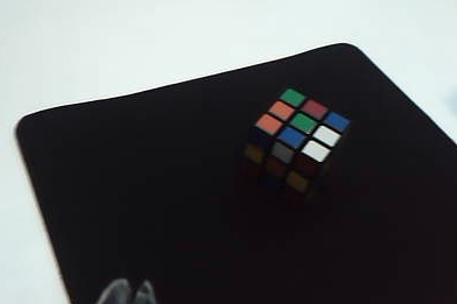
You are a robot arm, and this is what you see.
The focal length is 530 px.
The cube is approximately 6 centimeters in width.
